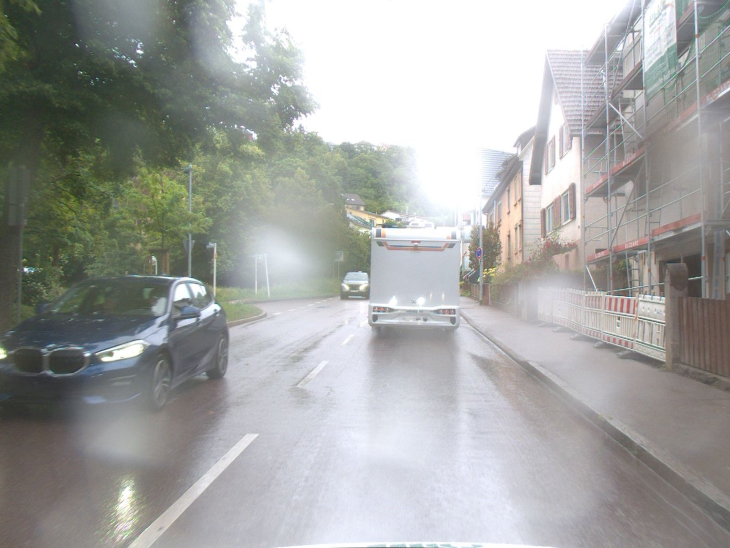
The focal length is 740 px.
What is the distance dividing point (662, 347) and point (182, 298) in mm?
7578

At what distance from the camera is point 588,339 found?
55.0ft

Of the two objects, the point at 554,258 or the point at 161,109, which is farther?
the point at 554,258

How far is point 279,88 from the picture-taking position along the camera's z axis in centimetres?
1371

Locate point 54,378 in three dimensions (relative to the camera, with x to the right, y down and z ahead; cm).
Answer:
(-326, 105, 786)

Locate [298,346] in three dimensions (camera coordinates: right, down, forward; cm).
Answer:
(-138, 144, 1531)

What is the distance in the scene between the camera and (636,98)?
19749 mm

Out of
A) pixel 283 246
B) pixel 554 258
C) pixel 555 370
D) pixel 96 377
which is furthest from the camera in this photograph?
pixel 283 246

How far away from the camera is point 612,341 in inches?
581

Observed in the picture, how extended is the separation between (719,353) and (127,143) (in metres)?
11.7

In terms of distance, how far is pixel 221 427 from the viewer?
24.0ft

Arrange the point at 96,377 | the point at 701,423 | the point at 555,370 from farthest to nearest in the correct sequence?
1. the point at 555,370
2. the point at 96,377
3. the point at 701,423

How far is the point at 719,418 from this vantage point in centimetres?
734

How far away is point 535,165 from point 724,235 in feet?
59.9

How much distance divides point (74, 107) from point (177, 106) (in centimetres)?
187

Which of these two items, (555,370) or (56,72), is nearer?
(555,370)

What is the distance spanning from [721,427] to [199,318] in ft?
20.3

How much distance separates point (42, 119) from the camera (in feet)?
41.4

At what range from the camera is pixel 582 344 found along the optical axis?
612 inches

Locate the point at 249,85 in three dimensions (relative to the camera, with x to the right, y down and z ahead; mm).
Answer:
(-2073, -3211, 13248)

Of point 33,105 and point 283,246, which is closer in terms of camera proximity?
point 33,105

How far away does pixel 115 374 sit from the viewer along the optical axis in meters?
7.91

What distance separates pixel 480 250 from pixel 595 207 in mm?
11111
